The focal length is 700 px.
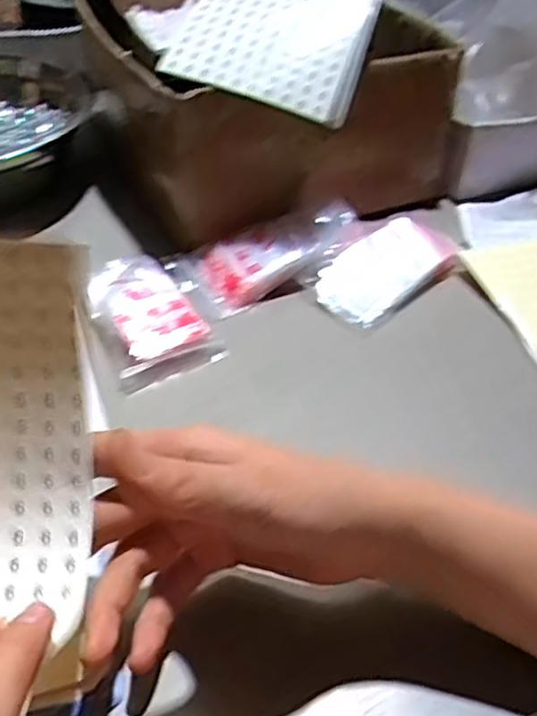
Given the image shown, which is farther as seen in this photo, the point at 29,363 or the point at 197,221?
the point at 197,221

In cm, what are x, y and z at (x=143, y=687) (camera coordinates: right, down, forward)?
(-5.6, 14.8, 30.5)

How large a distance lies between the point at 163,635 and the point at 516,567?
0.156m

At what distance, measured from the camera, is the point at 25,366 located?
0.301 metres

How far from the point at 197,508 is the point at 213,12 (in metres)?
0.427

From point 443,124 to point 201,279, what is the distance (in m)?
0.267

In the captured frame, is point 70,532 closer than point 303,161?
Yes

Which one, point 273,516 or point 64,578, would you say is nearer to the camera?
point 273,516

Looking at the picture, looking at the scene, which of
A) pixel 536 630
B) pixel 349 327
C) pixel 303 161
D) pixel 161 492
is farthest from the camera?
pixel 303 161

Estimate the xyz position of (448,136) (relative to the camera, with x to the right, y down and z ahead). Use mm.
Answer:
(160, -195, 645)

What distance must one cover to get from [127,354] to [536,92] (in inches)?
19.40

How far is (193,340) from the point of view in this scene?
48.6 cm

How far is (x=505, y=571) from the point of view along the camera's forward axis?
0.288 metres

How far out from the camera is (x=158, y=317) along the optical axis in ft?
1.591

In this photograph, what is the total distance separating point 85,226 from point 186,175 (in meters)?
0.124

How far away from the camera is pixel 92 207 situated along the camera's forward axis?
0.637 metres

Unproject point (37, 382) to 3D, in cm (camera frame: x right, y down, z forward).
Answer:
(-9.9, 1.1, 30.2)

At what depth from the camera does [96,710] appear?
29.7 cm

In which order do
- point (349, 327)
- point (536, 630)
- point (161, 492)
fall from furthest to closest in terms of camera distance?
point (349, 327), point (536, 630), point (161, 492)

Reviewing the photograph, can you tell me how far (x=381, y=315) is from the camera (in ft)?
1.725

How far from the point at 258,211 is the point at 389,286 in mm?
128

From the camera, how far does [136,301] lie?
19.40 inches

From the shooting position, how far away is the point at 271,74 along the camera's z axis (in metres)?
0.526
